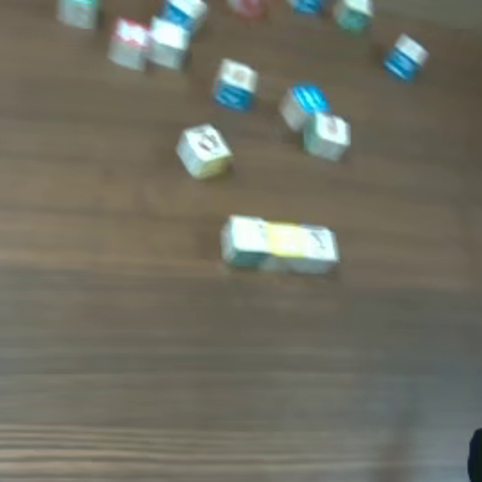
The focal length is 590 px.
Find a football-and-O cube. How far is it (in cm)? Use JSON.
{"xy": [132, 38], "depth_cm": 55.3}
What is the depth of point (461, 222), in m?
0.603
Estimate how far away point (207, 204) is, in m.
0.521
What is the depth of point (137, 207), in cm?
50.0
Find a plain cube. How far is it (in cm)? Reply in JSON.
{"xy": [328, 130], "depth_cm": 56.7}
